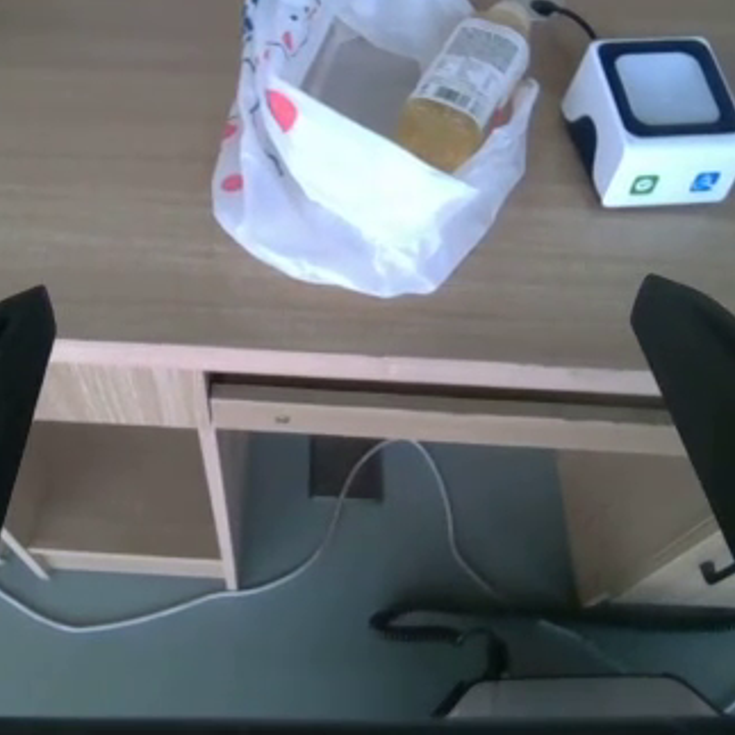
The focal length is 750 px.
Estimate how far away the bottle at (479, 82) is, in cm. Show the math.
Real span ≈ 6.0 cm
Opposite edges: (436, 57), (506, 99)
Span in pixels = √((506 − 436)² + (99 − 57)²) = 82 px
Distance = focal length × real span ÷ span in pixels = 750 × 6.0 ÷ 82 = 54.9 cm
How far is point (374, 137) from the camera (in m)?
0.429
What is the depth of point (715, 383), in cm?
10.7
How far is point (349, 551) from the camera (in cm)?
114.1
